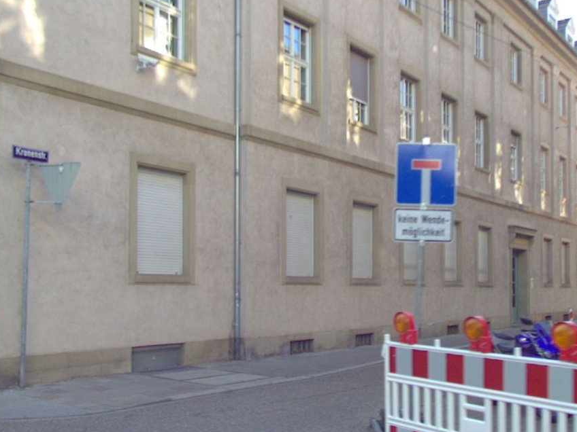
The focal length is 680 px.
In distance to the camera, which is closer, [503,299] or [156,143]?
[156,143]

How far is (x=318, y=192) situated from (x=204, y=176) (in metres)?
3.71

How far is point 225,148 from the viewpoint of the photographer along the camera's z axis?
14.7 meters

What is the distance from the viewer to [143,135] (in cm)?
1288

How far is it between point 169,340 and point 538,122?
23.8 metres

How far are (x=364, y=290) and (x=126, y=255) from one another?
7993 mm

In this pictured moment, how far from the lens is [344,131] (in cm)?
1801

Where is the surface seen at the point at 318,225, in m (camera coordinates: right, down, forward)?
(0.75, 0.25, 16.85)

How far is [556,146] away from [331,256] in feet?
67.2

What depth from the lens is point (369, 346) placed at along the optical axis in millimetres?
18598

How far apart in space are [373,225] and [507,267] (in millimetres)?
10400

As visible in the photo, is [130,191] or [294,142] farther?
[294,142]

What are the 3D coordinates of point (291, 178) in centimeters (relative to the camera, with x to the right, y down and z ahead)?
(8, -84, 1610)

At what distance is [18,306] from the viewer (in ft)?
34.6

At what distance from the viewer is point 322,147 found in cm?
1724

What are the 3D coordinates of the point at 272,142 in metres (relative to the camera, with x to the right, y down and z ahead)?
(-0.36, -1.60, 15.42)

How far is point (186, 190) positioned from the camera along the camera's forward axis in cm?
1375

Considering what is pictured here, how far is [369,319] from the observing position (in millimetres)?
18523

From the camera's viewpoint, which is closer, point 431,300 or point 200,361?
point 200,361

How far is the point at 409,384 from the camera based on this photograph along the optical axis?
11.6 metres

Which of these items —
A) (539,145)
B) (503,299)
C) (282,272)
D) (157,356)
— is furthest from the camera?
(539,145)

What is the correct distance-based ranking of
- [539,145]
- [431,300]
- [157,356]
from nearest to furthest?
[157,356] → [431,300] → [539,145]

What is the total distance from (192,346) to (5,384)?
403 centimetres
